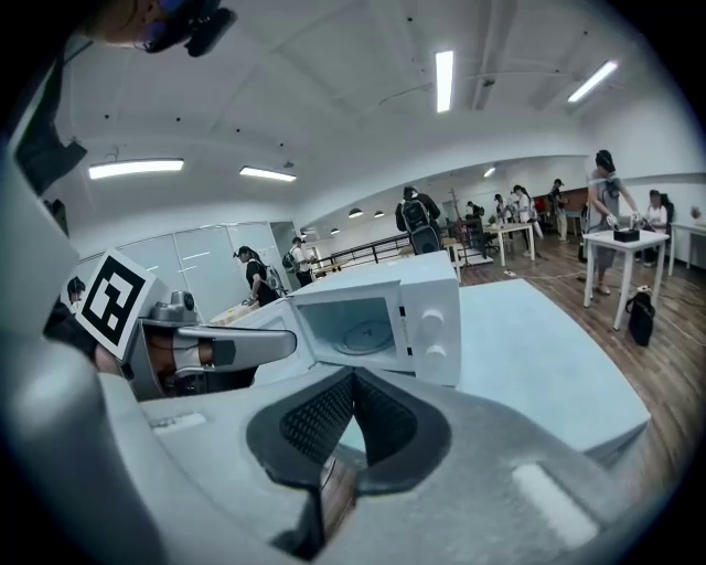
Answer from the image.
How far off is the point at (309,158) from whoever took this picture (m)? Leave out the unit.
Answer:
3.42
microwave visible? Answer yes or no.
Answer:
yes
